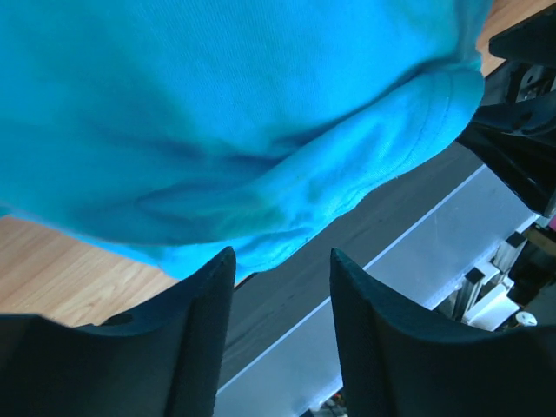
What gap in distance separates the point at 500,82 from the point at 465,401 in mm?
290

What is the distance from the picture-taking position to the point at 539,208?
0.17m

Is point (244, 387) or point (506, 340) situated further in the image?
point (244, 387)

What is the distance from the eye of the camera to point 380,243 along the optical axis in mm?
325

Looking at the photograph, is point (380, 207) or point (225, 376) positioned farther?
point (225, 376)

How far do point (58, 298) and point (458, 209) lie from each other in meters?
0.39

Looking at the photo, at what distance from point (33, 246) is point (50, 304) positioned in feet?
0.13

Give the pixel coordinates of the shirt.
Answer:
(243, 113)

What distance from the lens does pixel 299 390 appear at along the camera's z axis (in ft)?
1.73

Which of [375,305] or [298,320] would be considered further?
[298,320]

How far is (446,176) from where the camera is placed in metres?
0.31

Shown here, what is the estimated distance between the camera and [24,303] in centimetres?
15.3

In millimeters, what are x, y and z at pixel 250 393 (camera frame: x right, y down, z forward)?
(-40, 218, 401)

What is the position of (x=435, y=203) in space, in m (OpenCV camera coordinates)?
(0.152, -0.007, 0.339)

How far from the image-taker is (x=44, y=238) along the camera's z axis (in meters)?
0.14

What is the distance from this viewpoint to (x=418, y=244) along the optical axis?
389mm

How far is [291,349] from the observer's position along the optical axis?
0.38m

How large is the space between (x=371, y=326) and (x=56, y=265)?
140 mm
